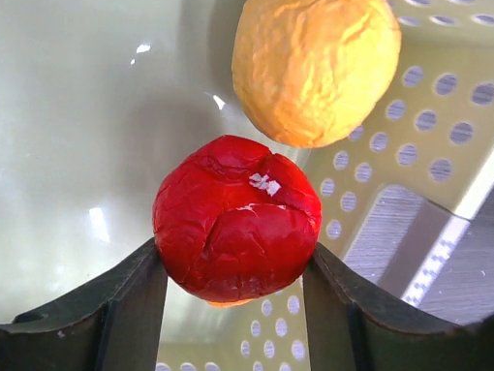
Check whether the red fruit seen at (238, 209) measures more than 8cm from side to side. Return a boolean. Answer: False
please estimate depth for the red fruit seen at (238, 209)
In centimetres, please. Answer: Around 11.6cm
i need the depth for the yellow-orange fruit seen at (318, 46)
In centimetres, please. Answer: Around 12.0cm
